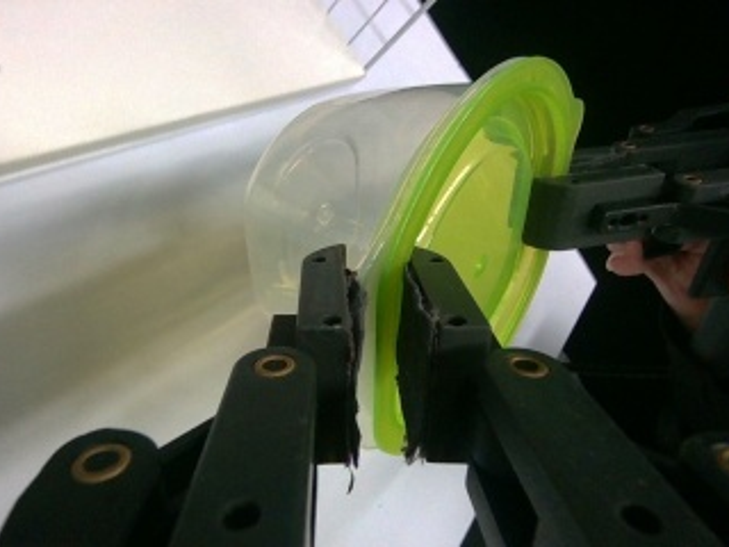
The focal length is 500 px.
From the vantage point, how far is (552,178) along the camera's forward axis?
0.16m

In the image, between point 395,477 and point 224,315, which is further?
point 395,477

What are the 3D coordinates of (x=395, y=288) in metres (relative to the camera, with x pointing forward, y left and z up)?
(0.102, -0.006, -0.003)

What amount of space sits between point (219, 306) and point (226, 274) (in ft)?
0.05

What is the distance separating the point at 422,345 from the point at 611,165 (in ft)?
0.41

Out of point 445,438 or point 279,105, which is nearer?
point 445,438

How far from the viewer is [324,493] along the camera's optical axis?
0.21 meters

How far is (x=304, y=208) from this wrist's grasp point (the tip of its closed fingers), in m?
0.06

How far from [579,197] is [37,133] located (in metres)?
0.19

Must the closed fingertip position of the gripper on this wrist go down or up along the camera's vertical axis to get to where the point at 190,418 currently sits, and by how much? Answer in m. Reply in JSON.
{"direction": "down", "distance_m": 0.049}

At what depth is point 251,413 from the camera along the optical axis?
0.06 m

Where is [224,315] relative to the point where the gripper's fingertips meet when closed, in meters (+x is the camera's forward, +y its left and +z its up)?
(0.101, 0.063, -0.011)

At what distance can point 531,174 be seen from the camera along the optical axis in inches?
6.51

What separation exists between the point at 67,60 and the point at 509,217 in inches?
7.36

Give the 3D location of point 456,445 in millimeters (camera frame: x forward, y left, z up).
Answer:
(83, -15, -28)

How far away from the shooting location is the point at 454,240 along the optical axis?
0.534 ft

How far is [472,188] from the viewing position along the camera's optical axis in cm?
15.4

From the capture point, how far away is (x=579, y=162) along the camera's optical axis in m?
0.17

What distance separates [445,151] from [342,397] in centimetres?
5.4

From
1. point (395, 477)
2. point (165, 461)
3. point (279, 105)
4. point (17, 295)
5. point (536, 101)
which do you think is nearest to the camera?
point (165, 461)

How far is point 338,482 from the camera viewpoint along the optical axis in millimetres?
221

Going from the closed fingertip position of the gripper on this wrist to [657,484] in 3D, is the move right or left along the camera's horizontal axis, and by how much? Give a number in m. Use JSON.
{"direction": "right", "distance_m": 0.028}

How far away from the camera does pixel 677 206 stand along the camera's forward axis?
16.0 centimetres

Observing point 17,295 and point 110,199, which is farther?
point 110,199

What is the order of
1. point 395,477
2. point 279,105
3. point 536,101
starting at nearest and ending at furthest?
point 536,101
point 395,477
point 279,105

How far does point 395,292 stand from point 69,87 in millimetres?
174

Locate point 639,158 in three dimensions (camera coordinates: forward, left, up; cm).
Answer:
(17.7, -9.4, 3.9)
